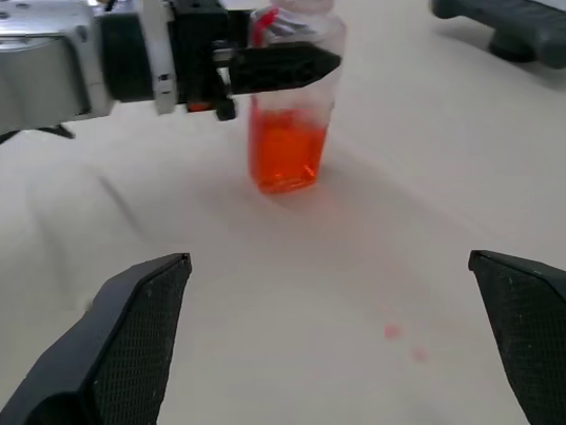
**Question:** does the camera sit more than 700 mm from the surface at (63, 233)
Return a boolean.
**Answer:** false

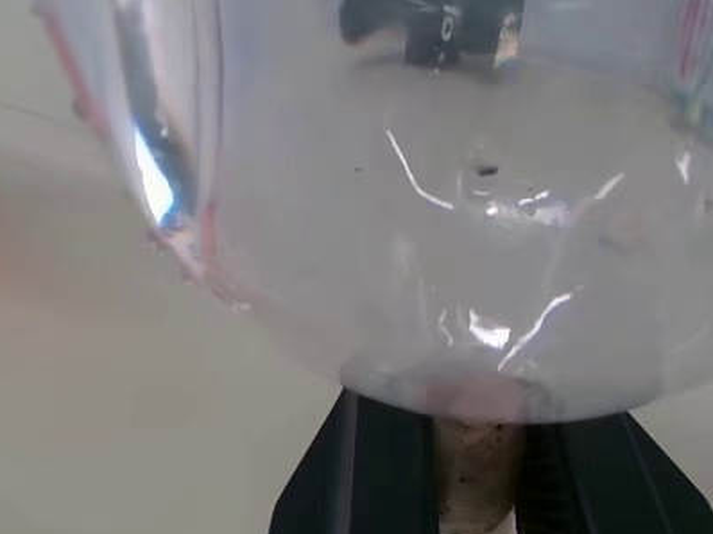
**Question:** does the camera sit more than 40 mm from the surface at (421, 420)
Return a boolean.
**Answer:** true

